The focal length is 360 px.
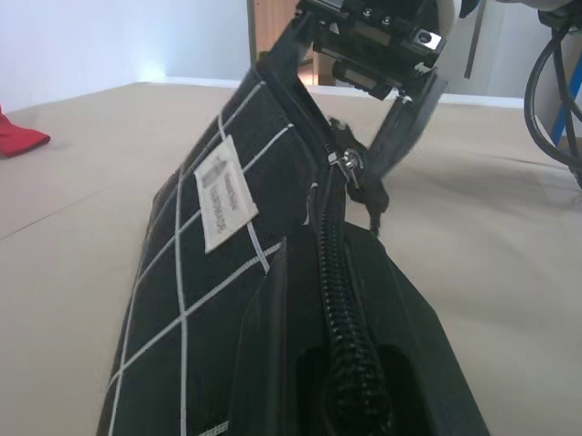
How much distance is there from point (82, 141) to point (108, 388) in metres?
0.401

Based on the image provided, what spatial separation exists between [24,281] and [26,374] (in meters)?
0.079

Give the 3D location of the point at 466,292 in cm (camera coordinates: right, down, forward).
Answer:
(9.5, 4.0, 19.4)

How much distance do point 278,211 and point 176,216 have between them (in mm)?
83

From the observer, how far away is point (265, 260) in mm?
122

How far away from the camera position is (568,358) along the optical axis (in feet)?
0.514

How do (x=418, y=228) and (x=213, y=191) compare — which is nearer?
(x=213, y=191)

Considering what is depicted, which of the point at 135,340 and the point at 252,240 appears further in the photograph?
the point at 135,340

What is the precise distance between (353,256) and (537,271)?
18.9 cm

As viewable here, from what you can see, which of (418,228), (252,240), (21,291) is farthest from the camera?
(418,228)

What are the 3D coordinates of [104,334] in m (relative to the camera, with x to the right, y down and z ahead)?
(-0.093, 0.059, 0.179)

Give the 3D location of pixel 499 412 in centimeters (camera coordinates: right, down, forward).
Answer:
(8.0, 7.5, 13.6)

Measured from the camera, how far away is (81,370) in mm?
161

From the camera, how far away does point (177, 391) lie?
0.126m

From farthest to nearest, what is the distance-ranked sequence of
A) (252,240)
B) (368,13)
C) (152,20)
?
1. (152,20)
2. (368,13)
3. (252,240)

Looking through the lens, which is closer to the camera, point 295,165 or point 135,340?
point 295,165

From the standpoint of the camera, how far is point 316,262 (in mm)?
70

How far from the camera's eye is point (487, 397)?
0.141 m

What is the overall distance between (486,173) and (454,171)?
0.028 metres

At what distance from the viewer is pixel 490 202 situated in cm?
28.4

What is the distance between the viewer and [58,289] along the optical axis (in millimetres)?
210

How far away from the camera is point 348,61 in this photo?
18.1 centimetres

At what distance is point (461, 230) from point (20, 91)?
76.0 centimetres
